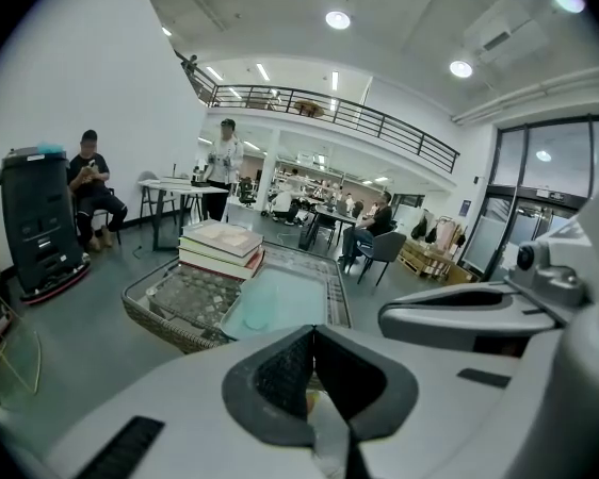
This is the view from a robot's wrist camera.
I want to know how far the spot at pixel column 288, row 211 is from the cup located at column 256, row 315. Roughly is fine. Answer: approx. 12 ft
Estimate the camera's range to the cup located at column 256, row 315. Roughly is fine. Answer: approx. 1 ft
What distance is the spot at pixel column 302, row 283 from the camera at? Roughly is fine. Answer: approx. 2 ft
